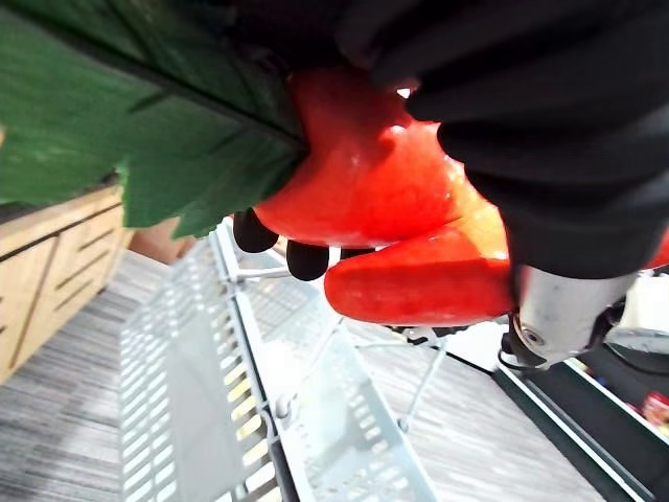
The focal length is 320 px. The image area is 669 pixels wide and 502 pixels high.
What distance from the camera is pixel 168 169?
0.07 m

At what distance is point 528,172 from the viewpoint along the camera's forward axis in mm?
56

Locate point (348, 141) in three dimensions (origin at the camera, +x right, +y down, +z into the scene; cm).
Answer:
(0.1, -3.0, 8.0)

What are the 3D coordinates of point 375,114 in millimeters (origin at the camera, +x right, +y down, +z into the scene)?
(8, -37, 81)

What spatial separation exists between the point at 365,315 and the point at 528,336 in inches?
2.19

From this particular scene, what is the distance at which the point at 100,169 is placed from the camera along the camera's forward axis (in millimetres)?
64

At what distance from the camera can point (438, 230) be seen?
10.2 cm

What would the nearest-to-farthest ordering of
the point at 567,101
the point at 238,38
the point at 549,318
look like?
the point at 567,101, the point at 238,38, the point at 549,318

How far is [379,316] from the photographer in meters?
0.10

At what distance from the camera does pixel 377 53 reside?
0.06m

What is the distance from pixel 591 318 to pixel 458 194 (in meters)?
0.05

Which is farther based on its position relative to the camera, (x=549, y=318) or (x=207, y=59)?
(x=549, y=318)

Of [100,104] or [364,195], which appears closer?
[100,104]

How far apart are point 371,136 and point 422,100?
0.071ft

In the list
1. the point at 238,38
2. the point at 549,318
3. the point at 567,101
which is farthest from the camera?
the point at 549,318

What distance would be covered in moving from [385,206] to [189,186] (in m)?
0.05

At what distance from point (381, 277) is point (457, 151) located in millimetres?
44

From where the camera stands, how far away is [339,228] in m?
0.09

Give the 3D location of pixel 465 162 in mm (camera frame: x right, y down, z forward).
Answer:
(25, -20, 64)

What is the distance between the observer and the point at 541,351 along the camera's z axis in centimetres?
11.1

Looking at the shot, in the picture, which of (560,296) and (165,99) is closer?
(165,99)

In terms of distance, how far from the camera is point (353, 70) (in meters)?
0.08
